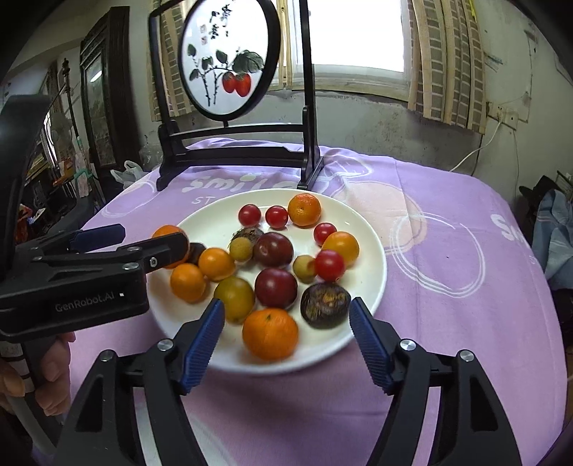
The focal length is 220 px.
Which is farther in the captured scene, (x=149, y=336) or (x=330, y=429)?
(x=149, y=336)

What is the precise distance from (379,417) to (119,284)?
0.643 ft

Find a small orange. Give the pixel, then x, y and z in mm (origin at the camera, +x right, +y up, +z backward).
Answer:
(270, 333), at (-12, -64, -150)

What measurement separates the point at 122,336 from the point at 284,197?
0.931 ft

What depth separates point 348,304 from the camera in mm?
177

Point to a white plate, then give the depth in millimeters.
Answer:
(377,272), 201 millimeters

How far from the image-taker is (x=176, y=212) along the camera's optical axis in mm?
350

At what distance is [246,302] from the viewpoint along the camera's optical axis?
7.11 inches

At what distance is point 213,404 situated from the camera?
0.140m

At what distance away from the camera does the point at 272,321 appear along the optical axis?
0.156 meters

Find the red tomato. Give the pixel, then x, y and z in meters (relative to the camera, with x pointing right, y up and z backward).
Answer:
(330, 265), at (0.038, -0.019, -0.195)

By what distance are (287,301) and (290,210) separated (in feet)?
0.455

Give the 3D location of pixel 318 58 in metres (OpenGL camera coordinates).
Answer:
(0.140, 0.838, -0.732)

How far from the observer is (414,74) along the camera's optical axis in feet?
1.669

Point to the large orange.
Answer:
(166, 231)

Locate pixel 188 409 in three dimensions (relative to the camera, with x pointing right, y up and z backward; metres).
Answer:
(-0.084, -0.141, -0.135)

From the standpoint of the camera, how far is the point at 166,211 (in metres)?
0.355

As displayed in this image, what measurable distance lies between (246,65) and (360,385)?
1.434 feet

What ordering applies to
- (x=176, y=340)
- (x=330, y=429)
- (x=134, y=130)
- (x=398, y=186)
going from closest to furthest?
1. (x=176, y=340)
2. (x=330, y=429)
3. (x=398, y=186)
4. (x=134, y=130)

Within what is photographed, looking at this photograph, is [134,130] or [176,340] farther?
[134,130]

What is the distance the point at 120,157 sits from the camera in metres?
1.088

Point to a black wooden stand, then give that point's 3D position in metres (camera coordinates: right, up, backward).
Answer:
(236, 156), at (-0.105, 0.180, -0.422)
